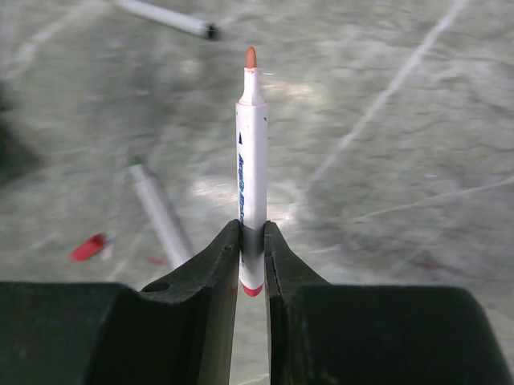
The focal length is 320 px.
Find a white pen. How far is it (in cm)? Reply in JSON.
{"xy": [252, 153], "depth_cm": 12.7}
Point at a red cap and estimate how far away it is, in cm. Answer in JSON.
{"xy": [88, 247], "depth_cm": 26.1}
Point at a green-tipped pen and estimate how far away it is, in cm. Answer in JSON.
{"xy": [161, 212], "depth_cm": 23.4}
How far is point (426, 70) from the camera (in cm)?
17.2
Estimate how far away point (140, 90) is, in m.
0.233
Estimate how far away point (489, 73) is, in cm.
16.3
